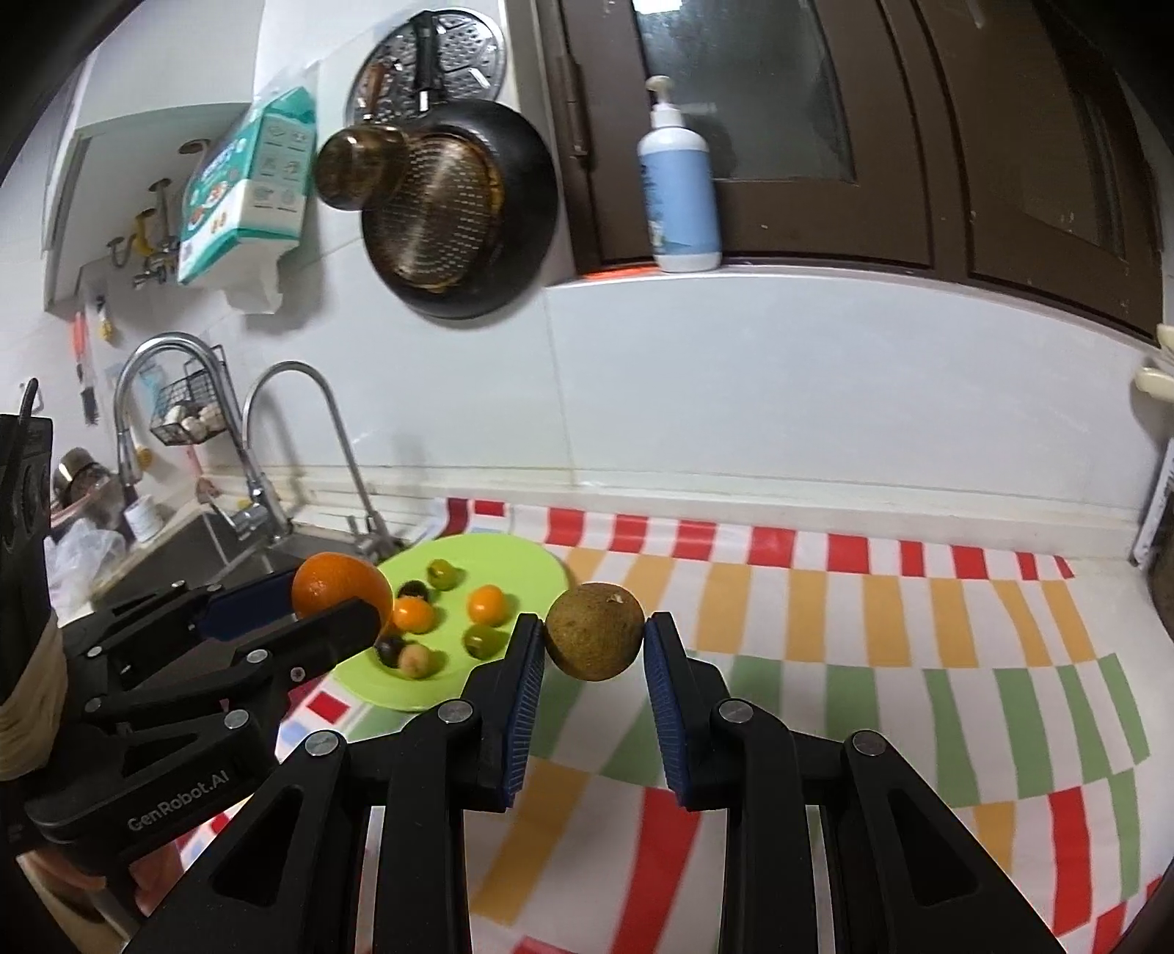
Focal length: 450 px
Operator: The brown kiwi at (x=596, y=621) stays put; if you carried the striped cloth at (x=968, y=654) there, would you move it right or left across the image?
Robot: left
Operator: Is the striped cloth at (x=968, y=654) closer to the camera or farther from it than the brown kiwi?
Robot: farther
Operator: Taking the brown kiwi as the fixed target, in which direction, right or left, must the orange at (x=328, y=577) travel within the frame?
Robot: right
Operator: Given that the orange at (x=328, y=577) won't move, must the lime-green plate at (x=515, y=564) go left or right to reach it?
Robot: left
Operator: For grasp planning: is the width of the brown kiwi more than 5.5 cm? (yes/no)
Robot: no
